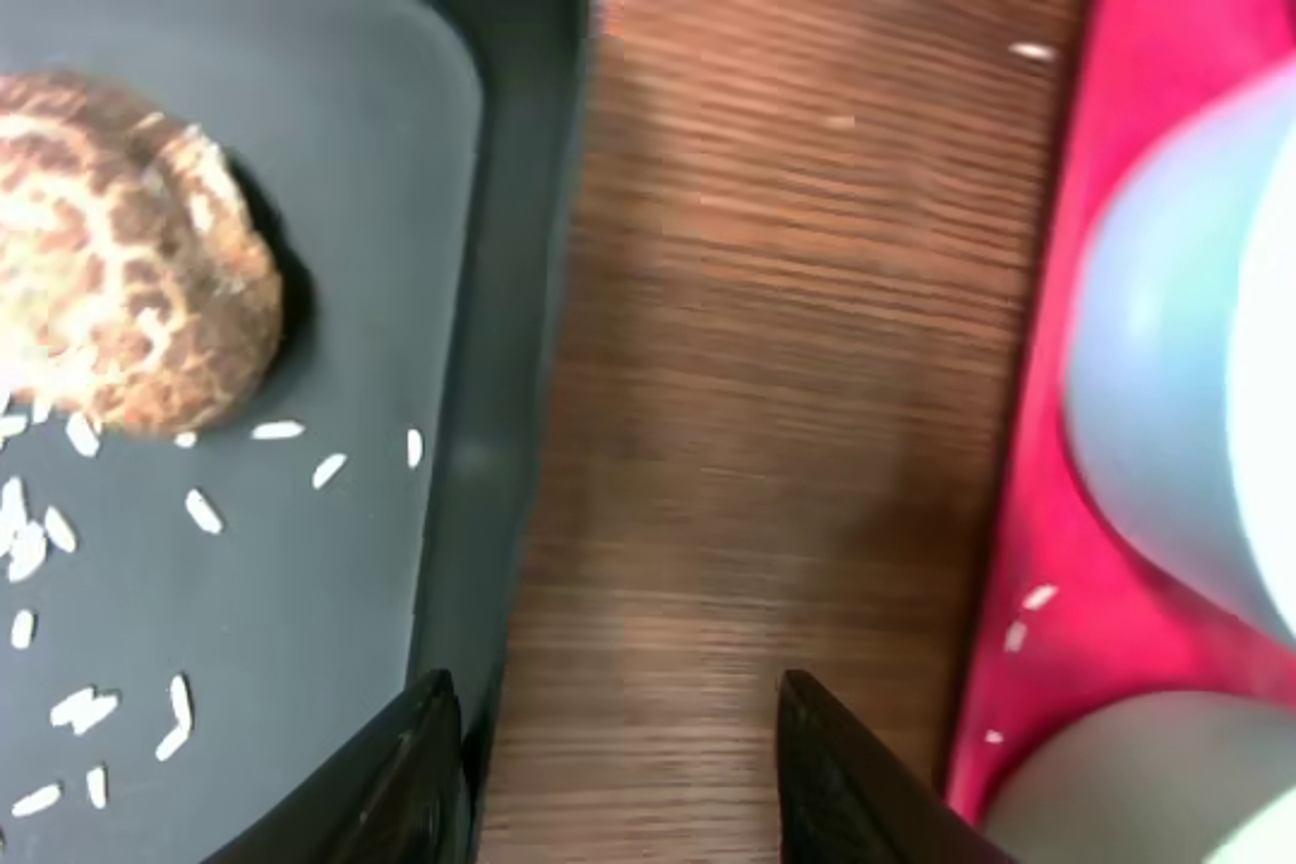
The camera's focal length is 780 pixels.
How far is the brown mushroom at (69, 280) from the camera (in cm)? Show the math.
Real size ≈ 4.3 cm
Edge pixels: (26, 399), (138, 97)
Size in the image = √((138 − 26)² + (399 − 97)²) = 322 px
Depth = focal length × real size ÷ size in the image = 780 × 4.3 ÷ 322 = 10.4 cm
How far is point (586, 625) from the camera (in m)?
0.141
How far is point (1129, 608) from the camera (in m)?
0.162
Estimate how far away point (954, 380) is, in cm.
15.2
